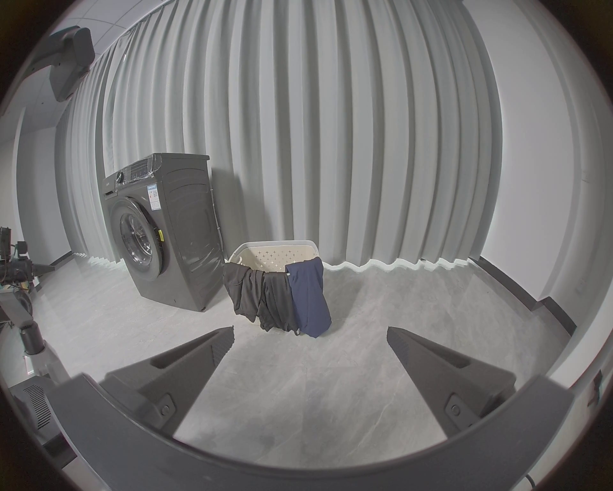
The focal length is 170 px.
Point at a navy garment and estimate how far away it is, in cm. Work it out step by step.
Position in the image: (311, 312)
Endpoints: (293, 301), (323, 296)
Size in pixels = sqrt((323 - 293)^2 + (301 - 296)^2) = 30 px
True size ≈ 12.1 cm
Distance = focal length * true size / size in pixels = 170 * 12.1 / 30 = 68.6 cm
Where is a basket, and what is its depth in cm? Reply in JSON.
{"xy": [269, 256], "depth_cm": 87.6}
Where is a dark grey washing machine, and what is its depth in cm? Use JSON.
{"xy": [158, 200], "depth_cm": 54.8}
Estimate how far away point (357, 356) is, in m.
0.606
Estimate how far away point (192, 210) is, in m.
0.759
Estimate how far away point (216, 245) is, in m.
1.008
